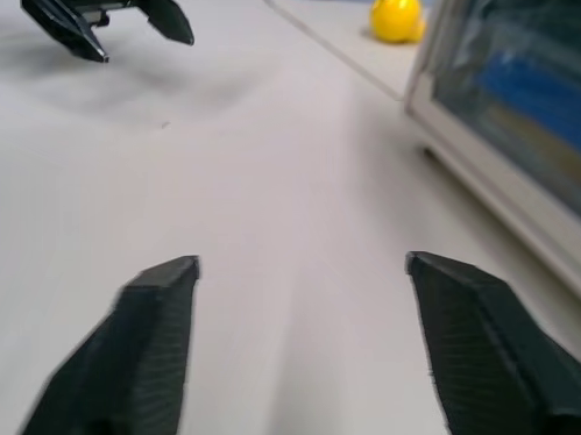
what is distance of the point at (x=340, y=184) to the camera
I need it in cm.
Estimated at 28.1 centimeters.

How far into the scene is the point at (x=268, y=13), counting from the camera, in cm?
Close to 64.9 centimeters.

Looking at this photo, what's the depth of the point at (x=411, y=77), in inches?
Approximately 12.9 inches.

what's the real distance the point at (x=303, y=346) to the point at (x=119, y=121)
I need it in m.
They're about 0.213 meters apart.

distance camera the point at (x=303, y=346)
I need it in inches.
The point at (x=303, y=346) sits about 7.0 inches away.

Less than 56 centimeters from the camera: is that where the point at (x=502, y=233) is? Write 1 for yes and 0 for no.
1

